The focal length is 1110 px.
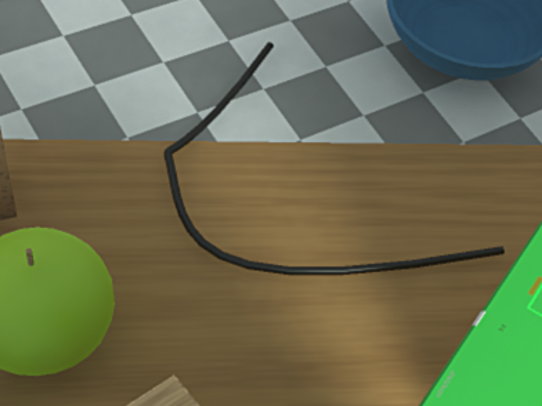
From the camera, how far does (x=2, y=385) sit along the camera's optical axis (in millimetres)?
523

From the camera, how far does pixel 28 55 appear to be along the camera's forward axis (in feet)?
2.12

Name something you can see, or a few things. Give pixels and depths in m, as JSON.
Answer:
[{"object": "bowl", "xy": [472, 10], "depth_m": 0.693}]

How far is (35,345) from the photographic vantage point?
48.7 centimetres

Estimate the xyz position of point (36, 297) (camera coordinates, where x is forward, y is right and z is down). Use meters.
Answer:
(0.484, -0.099, 0.040)

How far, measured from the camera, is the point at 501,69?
2.044 feet

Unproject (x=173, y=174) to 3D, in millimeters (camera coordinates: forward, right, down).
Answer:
(597, -51, -15)

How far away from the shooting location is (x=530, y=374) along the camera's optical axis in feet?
0.79

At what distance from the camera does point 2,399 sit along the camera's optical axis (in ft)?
1.70

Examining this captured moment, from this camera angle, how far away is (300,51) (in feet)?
2.18

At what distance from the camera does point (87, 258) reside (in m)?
0.50
